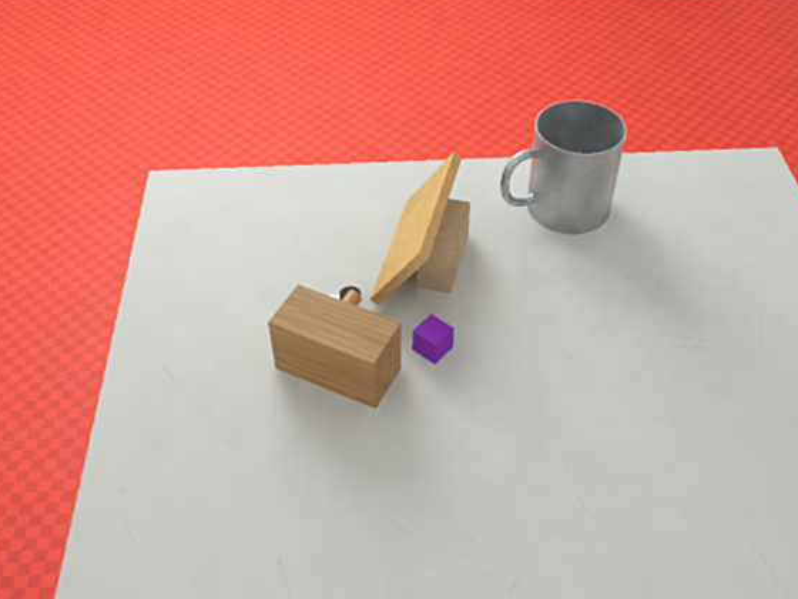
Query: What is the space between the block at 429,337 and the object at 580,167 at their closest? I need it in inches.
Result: 6.8 inches.
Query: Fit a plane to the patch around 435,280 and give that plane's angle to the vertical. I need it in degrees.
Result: 0 deg.
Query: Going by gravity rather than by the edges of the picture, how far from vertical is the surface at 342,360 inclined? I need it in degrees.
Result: 1 deg.
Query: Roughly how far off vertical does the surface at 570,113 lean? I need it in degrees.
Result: 0 deg.
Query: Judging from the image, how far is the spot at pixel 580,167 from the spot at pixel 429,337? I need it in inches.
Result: 9.5 inches.
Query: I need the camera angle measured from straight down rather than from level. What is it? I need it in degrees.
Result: 43 deg.
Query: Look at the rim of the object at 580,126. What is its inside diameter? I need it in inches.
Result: 3.6 inches.
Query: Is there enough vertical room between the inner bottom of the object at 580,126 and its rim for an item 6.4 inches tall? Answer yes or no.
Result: No.
